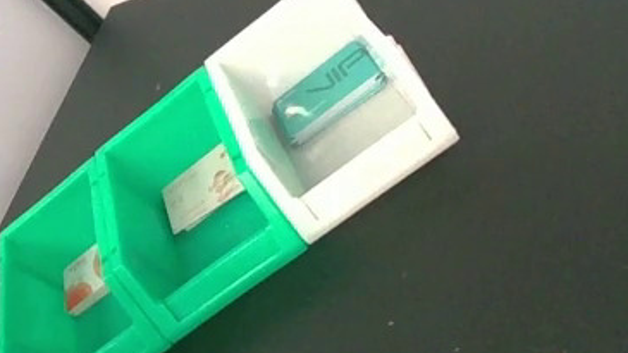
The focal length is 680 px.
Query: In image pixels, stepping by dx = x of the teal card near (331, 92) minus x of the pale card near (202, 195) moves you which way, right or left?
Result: Right
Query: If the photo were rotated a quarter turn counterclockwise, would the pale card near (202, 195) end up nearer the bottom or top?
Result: Bottom
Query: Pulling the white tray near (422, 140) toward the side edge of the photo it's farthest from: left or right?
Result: Left
